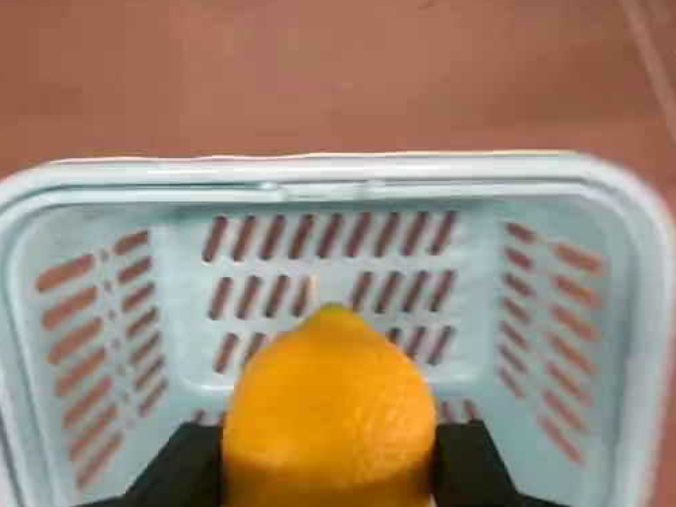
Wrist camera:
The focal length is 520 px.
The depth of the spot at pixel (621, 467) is 25.6 centimeters.
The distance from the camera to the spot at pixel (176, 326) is 41.3 centimeters.
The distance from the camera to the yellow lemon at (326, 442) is 11.9 centimeters.
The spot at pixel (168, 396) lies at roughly 40.1 centimeters from the camera.
